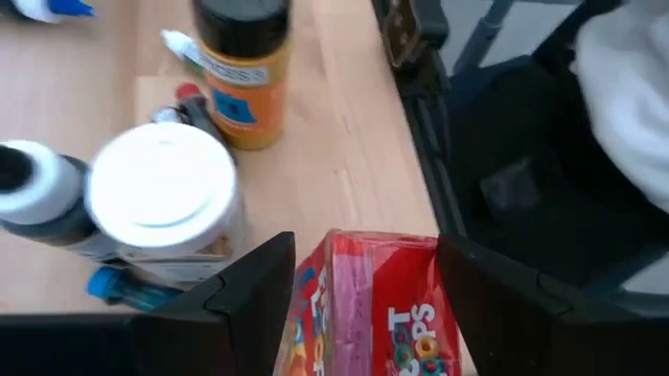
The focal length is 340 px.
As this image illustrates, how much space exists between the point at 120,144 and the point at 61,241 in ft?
0.19

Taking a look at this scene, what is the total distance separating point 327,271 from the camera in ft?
0.33

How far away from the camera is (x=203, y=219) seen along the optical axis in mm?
119

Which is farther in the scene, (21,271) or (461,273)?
(21,271)

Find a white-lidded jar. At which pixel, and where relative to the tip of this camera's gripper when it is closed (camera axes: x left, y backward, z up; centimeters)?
(162, 193), offset (7.0, -0.5, 1.8)

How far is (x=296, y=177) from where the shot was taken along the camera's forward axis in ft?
0.79

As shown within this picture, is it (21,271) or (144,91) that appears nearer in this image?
(21,271)

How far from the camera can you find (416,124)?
0.27 m

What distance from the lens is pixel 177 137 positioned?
0.12 metres

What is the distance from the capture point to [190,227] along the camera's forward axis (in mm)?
117

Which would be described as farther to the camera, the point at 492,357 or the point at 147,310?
the point at 147,310

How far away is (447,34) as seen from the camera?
24.5 centimetres

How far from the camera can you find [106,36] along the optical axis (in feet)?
0.81

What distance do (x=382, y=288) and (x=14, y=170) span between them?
13.0cm

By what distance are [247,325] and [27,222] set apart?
11.2 cm

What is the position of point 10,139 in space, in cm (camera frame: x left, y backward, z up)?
(20.4, -21.0, 3.2)

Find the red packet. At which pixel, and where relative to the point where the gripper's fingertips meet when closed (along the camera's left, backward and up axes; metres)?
(365, 303), offset (0.002, 0.012, -0.013)

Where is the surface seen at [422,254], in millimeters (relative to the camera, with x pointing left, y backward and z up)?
(-27, -106, -20)

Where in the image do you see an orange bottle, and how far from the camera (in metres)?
(243, 77), 0.167 metres

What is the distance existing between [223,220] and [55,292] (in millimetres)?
137
